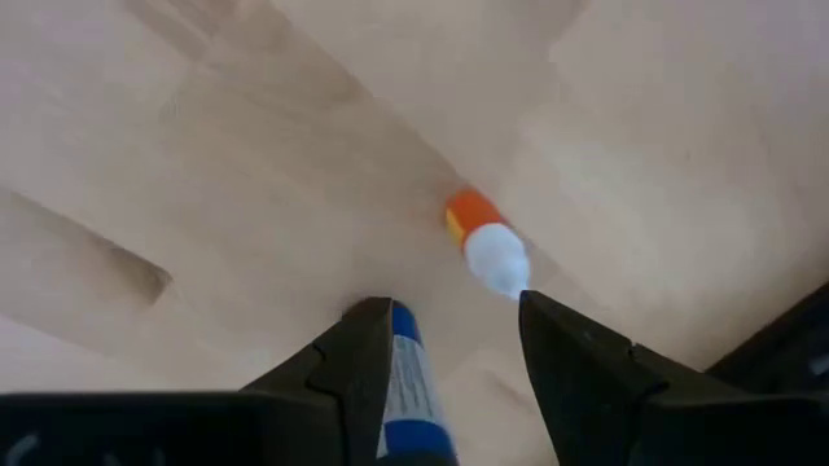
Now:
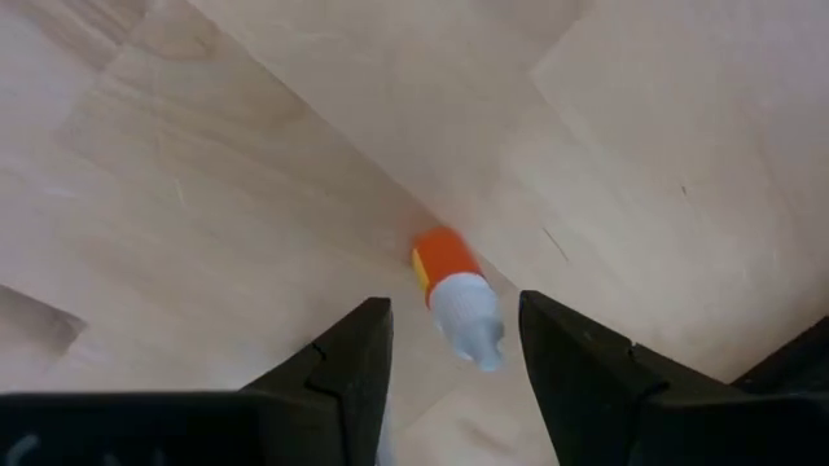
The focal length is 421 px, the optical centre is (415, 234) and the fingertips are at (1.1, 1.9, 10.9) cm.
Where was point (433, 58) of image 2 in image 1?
[462, 47]
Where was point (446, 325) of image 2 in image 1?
[480, 270]
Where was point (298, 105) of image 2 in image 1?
[353, 86]
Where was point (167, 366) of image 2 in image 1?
[238, 320]
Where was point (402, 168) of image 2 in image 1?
[437, 138]
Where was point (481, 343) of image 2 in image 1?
[513, 281]
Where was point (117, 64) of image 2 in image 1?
[209, 54]
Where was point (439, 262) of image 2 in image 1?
[470, 215]
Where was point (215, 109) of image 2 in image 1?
[286, 90]
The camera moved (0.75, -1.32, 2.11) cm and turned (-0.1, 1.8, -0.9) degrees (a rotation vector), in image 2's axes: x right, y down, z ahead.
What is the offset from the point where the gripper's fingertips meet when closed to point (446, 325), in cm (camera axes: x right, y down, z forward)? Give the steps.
Same point in image 1: (480, 270)
Lens distortion: small
With the camera's turn undone = (480, 270) rotated by (0.1, -1.8, 0.9) degrees = (466, 270)
Parallax in y = 270 − 325 = -55 px
Pixels from centre = 270 − 234 = 36 px
Depth = (focal length × move down − pixels from centre × move ahead) ÷ parallax = (421 × (-1.32) − 36 × 2.11) ÷ (-55) = (-555.72 − 75.96) ÷ (-55) = -631.68 ÷ (-55) = 11.5 cm
Right of the camera = (x − centre x) × depth ÷ focal length = (446 − 415) × 11.5 ÷ 421 = 0.8 cm
Down from the camera = (y − centre y) × depth ÷ focal length = (325 − 234) × 11.5 ÷ 421 = 2.5 cm
From the fingertips = (right, down, depth) − fingertips = (0.8, 2.5, 11.5) − (1.1, 1.9, 10.9) = (-0.3, 0.6, 0.6) cm
If I closed now, would that point be between the fingertips? yes
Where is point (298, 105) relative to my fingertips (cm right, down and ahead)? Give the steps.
Same point in image 1: (353, 86)
Lens distortion: small
With the camera's turn undone = (353, 86) rotated by (0.1, -1.8, 0.9) degrees = (342, 83)
Parallax in x = 342 − 298 = 44 px
Pixels from centre = 342 − 415 = -73 px
Depth = (focal length × move right − pixels from centre × move ahead) ÷ parallax = (421 × 0.75 − (-73) × 2.11) ÷ 44 = (315.75 − (-154.03)) ÷ 44 = 469.78 ÷ 44 = 10.7 cm
Right of the camera = (x − centre x) × depth ÷ focal length = (298 − 415) × 10.7 ÷ 421 = -3.0 cm
Down from the camera = (y − centre y) × depth ÷ focal length = (105 − 234) × 10.7 ÷ 421 = -3.3 cm
From the fingertips = (right, down, depth) − fingertips = (-3.0, -3.3, 10.7) − (1.1, 1.9, 10.9) = (-4.1, -5.2, -0.2) cm
If I closed now, would that point be between the fingertips? no
